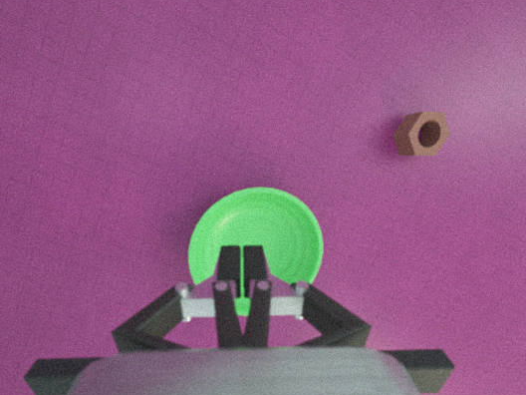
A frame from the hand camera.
The axial distance from the jaws to the bowl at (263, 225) is 0.08 meters.
The axial distance from the jaws to the nut is 0.11 meters.
The axial distance from the jaws to the surface at (287, 73) is 0.11 meters.
The axial distance from the jaws to the surface at (407, 293) is 0.08 meters.
The axial distance from the jaws to the surface at (24, 38) is 0.09 meters.
